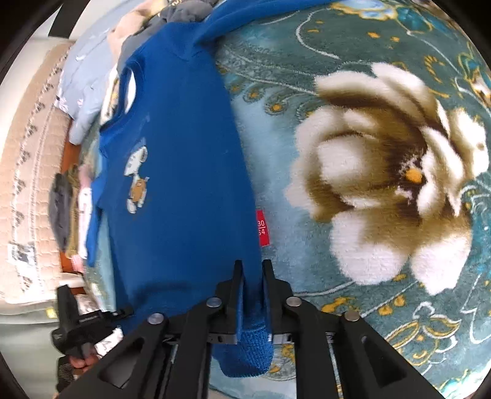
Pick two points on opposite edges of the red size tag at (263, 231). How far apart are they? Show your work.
Actual size ≈ 2.7 cm
Edges: (260, 209), (265, 245)
Size in pixels = sqrt((265 - 260)^2 + (245 - 209)^2) = 36 px
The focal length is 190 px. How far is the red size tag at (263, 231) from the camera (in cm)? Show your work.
Depth = focal length * actual size / size in pixels = 190 * 2.7 / 36 = 14.2 cm
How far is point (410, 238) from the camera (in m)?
0.083
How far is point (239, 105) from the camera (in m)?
0.150
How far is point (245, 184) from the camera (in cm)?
13.9
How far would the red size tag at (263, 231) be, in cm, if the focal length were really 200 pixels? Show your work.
Depth = focal length * actual size / size in pixels = 200 * 2.7 / 36 = 15.0 cm
